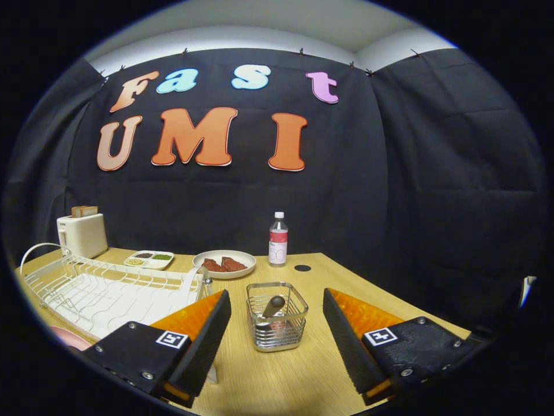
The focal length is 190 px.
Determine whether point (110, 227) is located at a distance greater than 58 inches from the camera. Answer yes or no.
no
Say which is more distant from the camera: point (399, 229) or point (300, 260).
point (399, 229)
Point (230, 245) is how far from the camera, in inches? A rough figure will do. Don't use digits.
twenty-nine inches
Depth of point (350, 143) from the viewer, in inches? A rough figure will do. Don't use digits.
thirty-two inches
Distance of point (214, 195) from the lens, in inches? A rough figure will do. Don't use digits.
twenty-eight inches
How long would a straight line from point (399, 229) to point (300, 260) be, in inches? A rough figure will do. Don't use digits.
twenty-one inches
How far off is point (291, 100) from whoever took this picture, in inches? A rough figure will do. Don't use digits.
thirty inches
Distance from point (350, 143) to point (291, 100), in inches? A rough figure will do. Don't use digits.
fifteen inches
